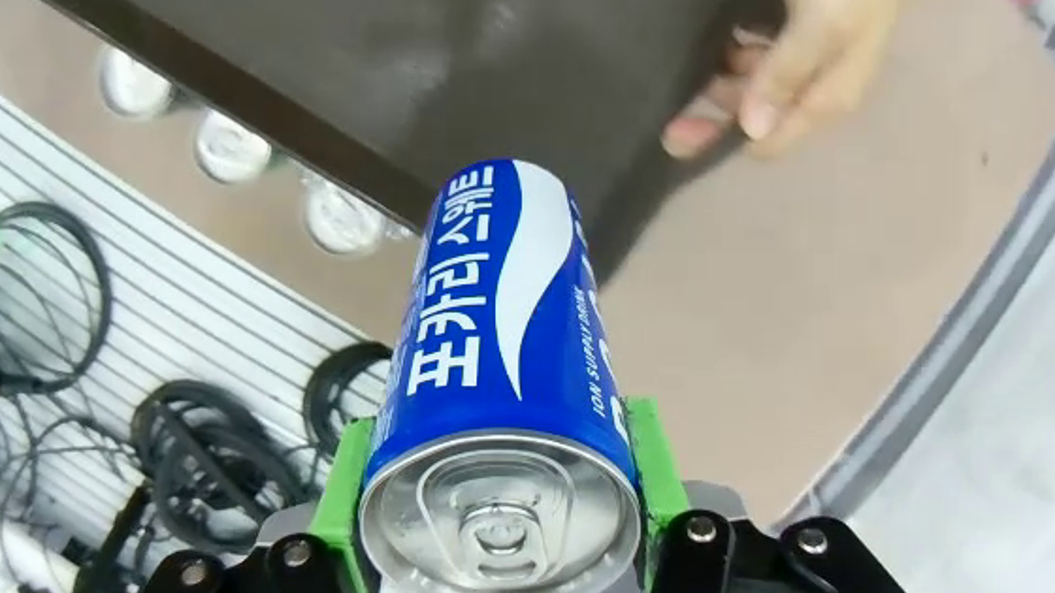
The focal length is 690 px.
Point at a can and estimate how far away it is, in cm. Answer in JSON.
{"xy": [502, 507], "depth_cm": 11.7}
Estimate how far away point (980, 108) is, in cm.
54.9
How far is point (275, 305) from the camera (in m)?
0.698
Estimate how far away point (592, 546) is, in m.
0.125
